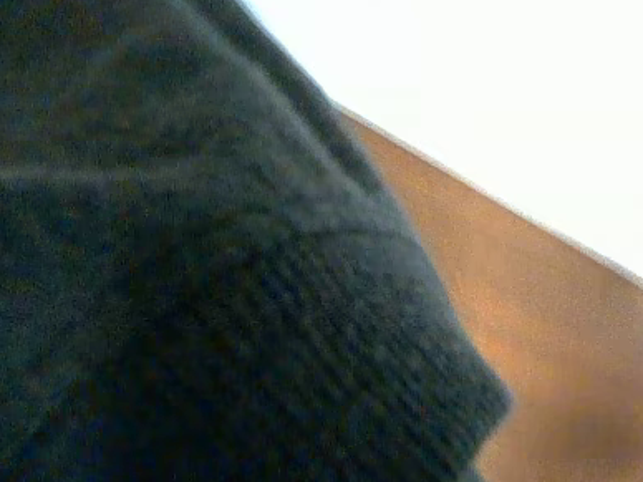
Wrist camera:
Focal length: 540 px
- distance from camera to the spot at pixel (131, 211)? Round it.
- 7 cm
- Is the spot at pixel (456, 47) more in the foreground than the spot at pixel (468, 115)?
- Yes
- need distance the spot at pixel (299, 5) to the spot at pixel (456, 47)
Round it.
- 9 cm
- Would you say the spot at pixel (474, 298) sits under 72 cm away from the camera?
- Yes
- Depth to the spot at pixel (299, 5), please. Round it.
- 30 cm
